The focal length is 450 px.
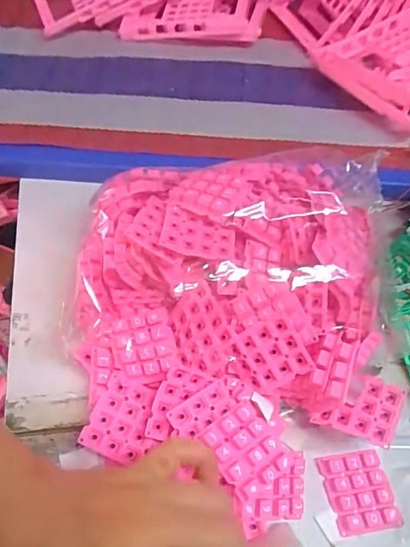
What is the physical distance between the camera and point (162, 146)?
54.4 cm

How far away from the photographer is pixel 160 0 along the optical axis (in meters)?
0.653

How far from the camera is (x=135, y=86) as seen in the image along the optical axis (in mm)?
596

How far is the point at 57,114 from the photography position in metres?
0.542

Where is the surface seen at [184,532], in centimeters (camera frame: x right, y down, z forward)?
(-0.9, 12.1, 18.8)

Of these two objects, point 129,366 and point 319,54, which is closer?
point 129,366

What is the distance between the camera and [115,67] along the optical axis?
0.618 metres

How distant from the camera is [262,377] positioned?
1.119ft

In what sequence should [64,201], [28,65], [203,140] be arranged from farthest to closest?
[28,65], [203,140], [64,201]

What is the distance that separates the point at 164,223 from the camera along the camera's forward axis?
1.245 feet

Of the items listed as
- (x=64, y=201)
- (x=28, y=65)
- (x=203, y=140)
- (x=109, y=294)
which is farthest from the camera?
(x=28, y=65)

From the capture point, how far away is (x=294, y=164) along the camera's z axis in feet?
1.403

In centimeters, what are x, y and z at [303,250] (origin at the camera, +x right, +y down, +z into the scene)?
(7.8, -1.3, 37.4)

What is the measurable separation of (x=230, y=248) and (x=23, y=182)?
0.273 meters

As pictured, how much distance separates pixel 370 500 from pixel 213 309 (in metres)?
0.187

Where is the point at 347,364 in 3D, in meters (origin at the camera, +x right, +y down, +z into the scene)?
(0.100, 0.067, 0.313)

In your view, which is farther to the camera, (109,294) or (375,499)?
(109,294)

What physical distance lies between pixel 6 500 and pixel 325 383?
0.725 feet

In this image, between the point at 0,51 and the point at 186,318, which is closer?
the point at 186,318

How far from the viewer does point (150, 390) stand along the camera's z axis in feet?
1.099

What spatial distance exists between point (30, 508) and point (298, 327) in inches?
8.52

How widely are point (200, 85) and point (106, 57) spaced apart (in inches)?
5.25

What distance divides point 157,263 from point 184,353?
76 millimetres
